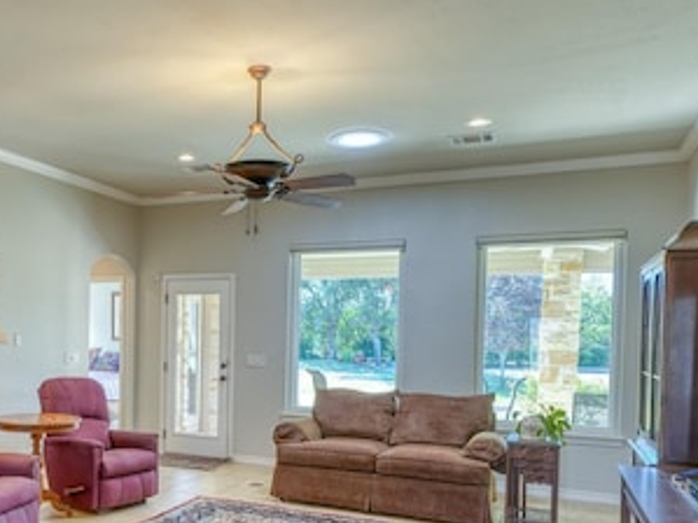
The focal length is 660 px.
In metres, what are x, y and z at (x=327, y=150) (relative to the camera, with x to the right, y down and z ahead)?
(-0.23, -0.89, 5.78)

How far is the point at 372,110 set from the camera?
4.81m

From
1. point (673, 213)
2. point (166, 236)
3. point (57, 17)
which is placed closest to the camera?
point (57, 17)

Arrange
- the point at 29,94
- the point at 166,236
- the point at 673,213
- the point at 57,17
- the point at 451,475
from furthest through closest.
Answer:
the point at 166,236, the point at 673,213, the point at 451,475, the point at 29,94, the point at 57,17

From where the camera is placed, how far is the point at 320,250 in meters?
6.84

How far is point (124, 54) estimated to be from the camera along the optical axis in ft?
11.9

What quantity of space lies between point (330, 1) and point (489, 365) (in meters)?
3.98

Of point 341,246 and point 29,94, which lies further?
point 341,246

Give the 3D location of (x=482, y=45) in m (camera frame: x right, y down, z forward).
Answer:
(0.62, -1.08, 3.89)

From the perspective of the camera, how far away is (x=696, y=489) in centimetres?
284

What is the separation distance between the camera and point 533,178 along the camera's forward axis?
21.2ft

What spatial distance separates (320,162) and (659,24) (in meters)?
2.92

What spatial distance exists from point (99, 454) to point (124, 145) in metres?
2.51

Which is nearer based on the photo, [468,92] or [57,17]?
[57,17]

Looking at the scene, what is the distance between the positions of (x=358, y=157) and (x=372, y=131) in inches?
31.0

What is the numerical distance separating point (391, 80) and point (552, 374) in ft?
10.5

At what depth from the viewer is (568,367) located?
6.23m

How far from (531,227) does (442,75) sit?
2477mm

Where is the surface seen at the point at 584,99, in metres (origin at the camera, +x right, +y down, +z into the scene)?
(1.39, -0.97, 4.84)

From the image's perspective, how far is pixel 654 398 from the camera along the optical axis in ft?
12.9

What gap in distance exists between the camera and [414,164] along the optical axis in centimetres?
633

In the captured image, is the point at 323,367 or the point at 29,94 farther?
the point at 323,367

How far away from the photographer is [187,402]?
23.1 ft
